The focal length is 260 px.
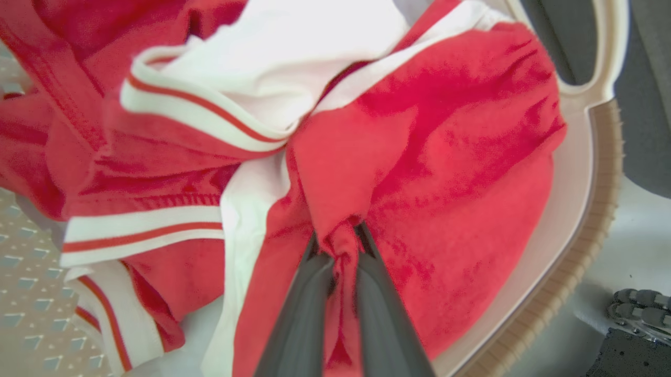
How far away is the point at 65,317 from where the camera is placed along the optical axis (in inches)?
4.82

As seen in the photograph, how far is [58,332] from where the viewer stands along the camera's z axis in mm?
116

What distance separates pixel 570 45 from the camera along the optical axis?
0.253 meters

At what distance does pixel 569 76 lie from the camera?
27.5 cm

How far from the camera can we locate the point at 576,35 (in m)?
0.241

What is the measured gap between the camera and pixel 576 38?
24.2 cm
